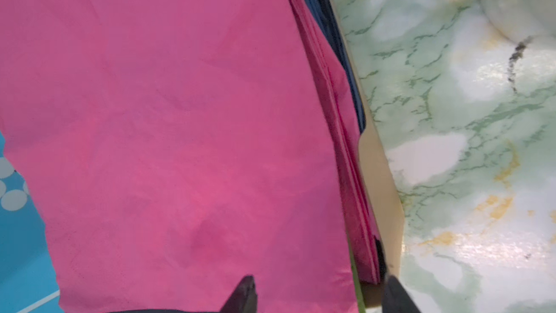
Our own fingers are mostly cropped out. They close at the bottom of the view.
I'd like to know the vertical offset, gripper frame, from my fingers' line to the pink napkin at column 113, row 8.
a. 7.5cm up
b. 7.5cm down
a
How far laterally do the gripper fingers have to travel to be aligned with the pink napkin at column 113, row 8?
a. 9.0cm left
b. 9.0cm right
a
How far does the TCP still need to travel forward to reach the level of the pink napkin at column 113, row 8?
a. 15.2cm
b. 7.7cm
b
